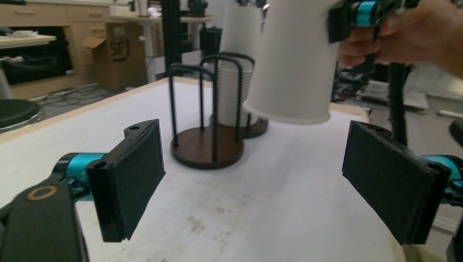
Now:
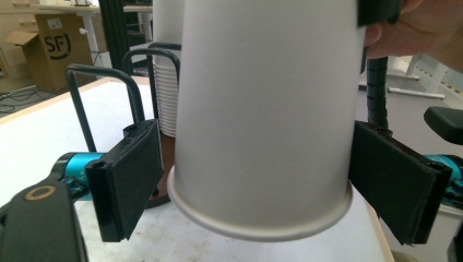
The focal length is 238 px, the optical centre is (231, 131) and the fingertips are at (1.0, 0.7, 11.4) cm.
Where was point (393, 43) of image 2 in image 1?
[396, 53]
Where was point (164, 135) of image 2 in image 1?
[223, 126]
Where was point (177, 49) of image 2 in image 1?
[240, 57]
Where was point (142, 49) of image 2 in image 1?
[215, 56]
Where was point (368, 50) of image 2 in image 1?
[377, 56]
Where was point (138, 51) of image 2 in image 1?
[211, 58]
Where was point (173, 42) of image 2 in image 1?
[236, 51]
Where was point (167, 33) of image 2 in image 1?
[233, 44]
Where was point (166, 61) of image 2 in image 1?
[230, 66]
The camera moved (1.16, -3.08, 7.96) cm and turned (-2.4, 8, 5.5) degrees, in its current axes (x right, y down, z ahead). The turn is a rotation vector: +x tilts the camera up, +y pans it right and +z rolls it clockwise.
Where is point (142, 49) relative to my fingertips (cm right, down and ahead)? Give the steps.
In image 1: (215, 56)
Lens distortion: small
Without the rotation = (215, 56) rotated by (2.4, -8, -5.5) degrees = (173, 47)
Shift in x = 173 - 142 = 31 px
Pixels from centre = 173 - 231 = -58 px
Depth = (focal length · move right - pixels from centre · move ahead) / shift = (238 · 1.16 - (-58) · 7.96) / 31 = (276.08 - (-461.68)) / 31 = 737.76 / 31 = 23.8 cm
Right of the camera = (x - centre x) · depth / focal length = (142 - 231) · 23.8 / 238 = -8.9 cm
Down from the camera = (y - centre y) · depth / focal length = (49 - 131) · 23.8 / 238 = -8.2 cm
Offset = (right, down, depth) - fingertips = (-8.9, -8.2, 23.8) - (1.0, 0.7, 11.4) = (-9.9, -8.9, 12.4) cm
Between the fingers? no
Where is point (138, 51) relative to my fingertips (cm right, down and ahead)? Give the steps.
In image 1: (211, 58)
Lens distortion: small
Without the rotation = (211, 58) rotated by (2.4, -8, -5.5) degrees = (169, 49)
Shift in x = 169 - 138 = 31 px
Pixels from centre = 169 - 231 = -62 px
Depth = (focal length · move right - pixels from centre · move ahead) / shift = (238 · 1.16 - (-62) · 7.96) / 31 = (276.08 - (-493.52)) / 31 = 769.6 / 31 = 24.8 cm
Right of the camera = (x - centre x) · depth / focal length = (138 - 231) · 24.8 / 238 = -9.7 cm
Down from the camera = (y - centre y) · depth / focal length = (51 - 131) · 24.8 / 238 = -8.3 cm
Offset = (right, down, depth) - fingertips = (-9.7, -8.3, 24.8) - (1.0, 0.7, 11.4) = (-10.7, -9.0, 13.4) cm
Between the fingers? no
